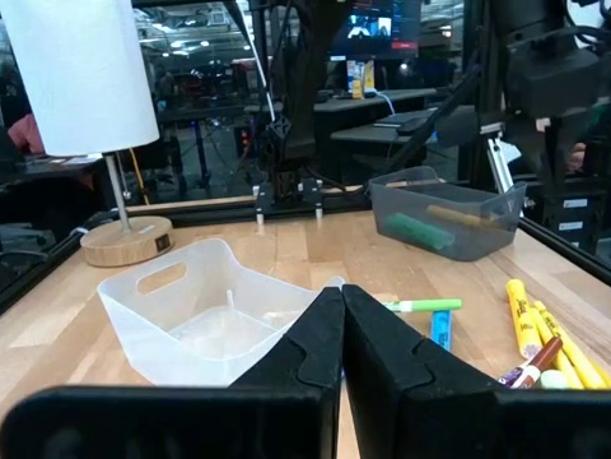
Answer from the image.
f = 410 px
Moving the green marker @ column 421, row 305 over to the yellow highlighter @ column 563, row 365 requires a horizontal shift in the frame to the right.
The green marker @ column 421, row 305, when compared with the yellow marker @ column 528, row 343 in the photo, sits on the left.
